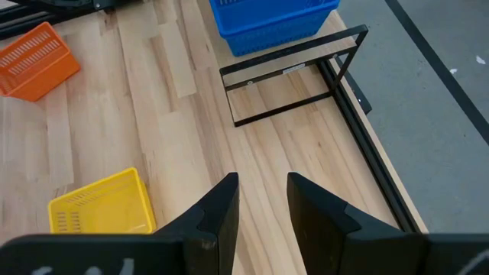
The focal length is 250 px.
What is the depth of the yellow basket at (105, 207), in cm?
41.4
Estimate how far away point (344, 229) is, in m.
0.06
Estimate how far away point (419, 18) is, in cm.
151.8
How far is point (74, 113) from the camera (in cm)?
52.0
